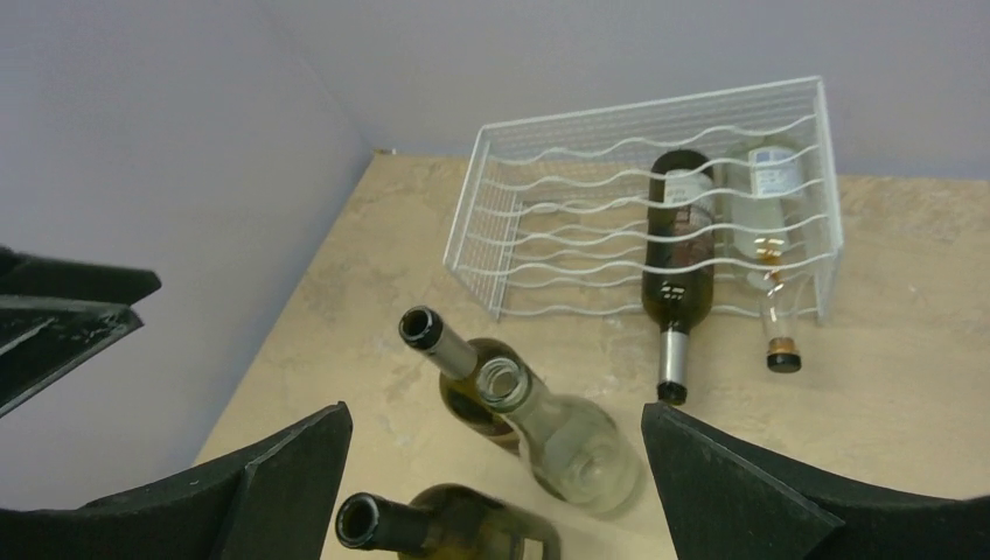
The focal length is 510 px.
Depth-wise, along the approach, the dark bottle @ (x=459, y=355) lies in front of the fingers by 15.1 cm.
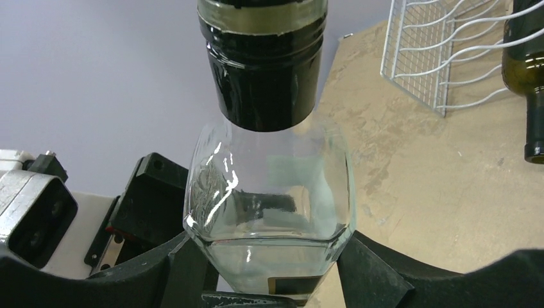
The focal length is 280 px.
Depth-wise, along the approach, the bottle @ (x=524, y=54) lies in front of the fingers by 21.2 cm.
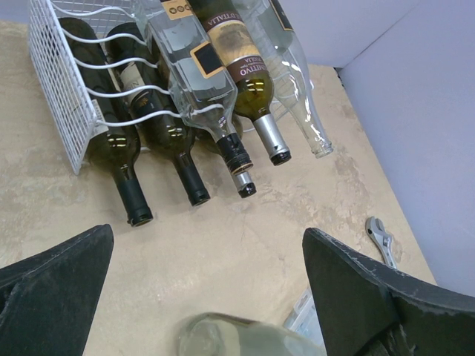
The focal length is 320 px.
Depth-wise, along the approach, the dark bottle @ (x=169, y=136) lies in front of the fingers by 26.2 cm.
